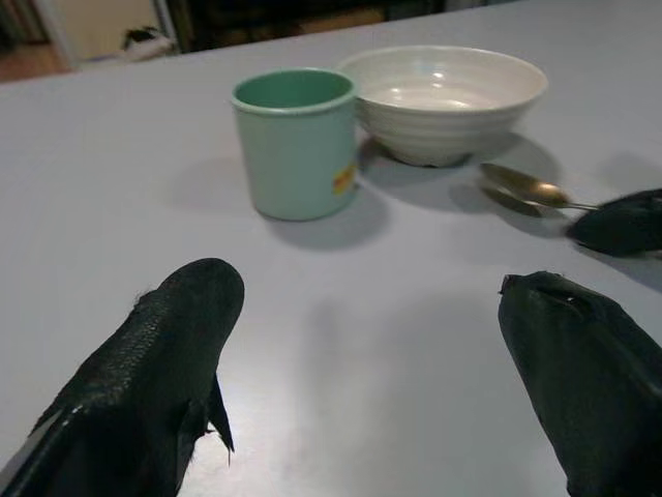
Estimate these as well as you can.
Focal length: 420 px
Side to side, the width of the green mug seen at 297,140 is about 8.1 centimeters.
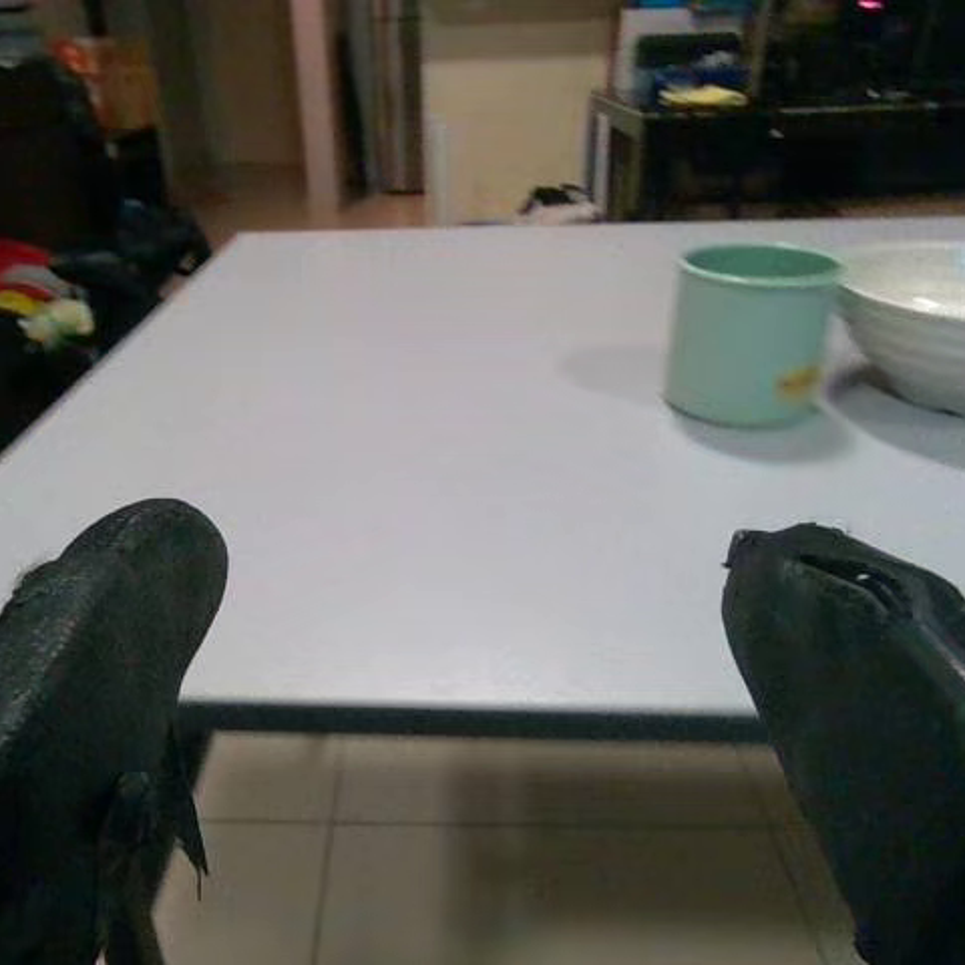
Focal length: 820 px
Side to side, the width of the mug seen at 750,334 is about 7.5 centimeters.
